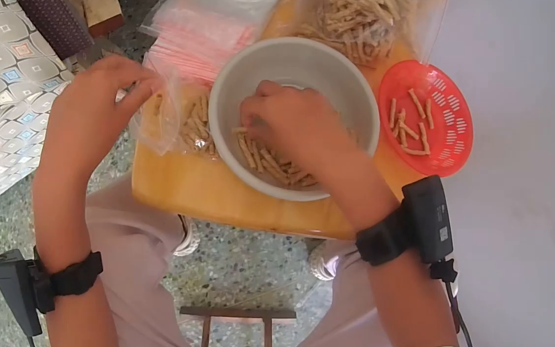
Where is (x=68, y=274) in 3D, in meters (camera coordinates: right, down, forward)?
(-0.164, 0.078, 0.188)

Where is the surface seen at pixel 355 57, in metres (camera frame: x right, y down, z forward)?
(0.113, -0.163, 0.395)

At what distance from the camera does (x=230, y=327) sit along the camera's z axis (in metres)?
0.76

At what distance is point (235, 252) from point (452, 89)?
65.0 cm

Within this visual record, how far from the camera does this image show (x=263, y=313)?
0.75 m

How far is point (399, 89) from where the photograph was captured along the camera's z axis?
0.41 m

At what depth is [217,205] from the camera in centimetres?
37.2

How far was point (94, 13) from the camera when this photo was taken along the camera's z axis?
0.36 metres

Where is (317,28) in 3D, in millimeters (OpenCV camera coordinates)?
(63, -206, 394)

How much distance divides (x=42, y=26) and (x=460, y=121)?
24.26 inches

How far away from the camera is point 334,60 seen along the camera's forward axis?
1.149 feet

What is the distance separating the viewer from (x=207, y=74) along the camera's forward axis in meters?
0.36

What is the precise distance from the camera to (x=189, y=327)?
29.60 inches

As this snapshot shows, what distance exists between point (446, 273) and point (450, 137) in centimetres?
26.1

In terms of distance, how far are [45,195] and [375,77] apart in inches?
17.32

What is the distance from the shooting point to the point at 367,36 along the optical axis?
369 mm
